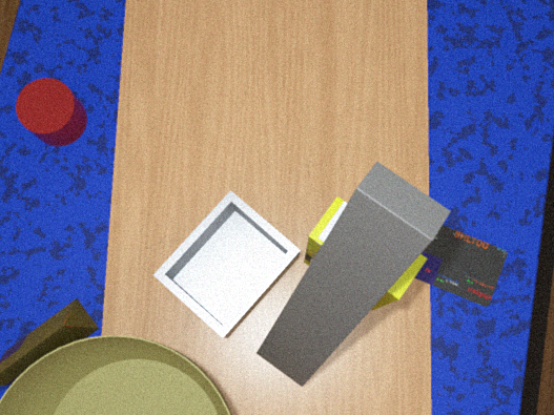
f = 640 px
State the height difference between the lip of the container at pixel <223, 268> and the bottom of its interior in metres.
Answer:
0.040
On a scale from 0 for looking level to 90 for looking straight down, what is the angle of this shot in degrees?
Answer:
78
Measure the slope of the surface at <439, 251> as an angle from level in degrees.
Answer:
0
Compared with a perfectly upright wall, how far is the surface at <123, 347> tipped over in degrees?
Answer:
17
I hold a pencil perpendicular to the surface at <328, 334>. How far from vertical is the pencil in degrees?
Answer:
64
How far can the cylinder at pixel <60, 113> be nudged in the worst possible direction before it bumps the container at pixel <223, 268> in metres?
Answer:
0.149
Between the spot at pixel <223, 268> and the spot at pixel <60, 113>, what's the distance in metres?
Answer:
0.194
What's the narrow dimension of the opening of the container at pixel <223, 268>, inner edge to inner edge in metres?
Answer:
0.063
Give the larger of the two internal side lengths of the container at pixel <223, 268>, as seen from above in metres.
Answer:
0.081
